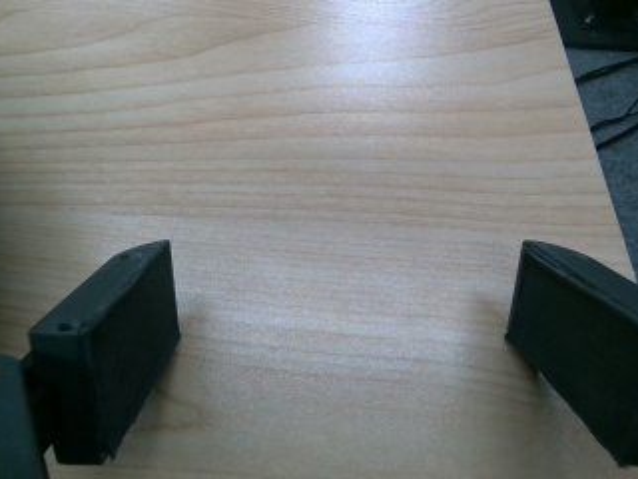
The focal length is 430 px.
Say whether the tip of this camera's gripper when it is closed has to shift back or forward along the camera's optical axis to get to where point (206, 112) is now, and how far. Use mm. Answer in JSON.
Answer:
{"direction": "forward", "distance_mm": 24}

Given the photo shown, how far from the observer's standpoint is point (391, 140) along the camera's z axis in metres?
0.131

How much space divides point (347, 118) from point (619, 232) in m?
0.082

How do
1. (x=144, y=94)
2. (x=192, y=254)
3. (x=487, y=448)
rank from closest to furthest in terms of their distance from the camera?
(x=487, y=448)
(x=192, y=254)
(x=144, y=94)

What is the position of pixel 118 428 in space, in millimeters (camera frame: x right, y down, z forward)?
(-31, 30, 67)

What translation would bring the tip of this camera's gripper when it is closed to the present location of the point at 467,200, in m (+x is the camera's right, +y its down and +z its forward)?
(0.035, -0.017, 0.009)

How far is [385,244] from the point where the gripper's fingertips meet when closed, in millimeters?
13

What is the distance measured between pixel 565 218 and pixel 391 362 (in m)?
0.063

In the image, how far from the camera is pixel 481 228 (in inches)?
4.61

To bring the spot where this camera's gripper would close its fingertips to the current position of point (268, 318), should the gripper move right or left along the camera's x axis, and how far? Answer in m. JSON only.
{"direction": "left", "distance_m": 0.018}

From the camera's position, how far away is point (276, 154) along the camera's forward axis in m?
0.129

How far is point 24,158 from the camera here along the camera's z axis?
0.127m

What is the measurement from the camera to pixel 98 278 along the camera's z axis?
7.3 cm

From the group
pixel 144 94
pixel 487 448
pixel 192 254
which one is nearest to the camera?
pixel 487 448

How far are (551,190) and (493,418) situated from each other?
6.6 cm

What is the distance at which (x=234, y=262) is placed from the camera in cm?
11.2

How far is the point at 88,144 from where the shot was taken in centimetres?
13.0

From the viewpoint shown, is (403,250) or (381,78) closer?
(403,250)

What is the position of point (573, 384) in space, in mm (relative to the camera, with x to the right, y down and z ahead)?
(43, 24, 73)

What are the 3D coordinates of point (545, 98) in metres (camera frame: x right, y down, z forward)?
(0.072, -0.045, 0.139)

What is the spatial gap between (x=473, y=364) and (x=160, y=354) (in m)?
0.069

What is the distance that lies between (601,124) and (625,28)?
35.0 centimetres

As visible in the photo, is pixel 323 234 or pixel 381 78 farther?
pixel 381 78

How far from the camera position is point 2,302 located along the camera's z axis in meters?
0.106

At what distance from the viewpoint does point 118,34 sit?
15.4 cm

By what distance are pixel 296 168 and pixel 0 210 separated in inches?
3.30

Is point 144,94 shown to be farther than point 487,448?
Yes
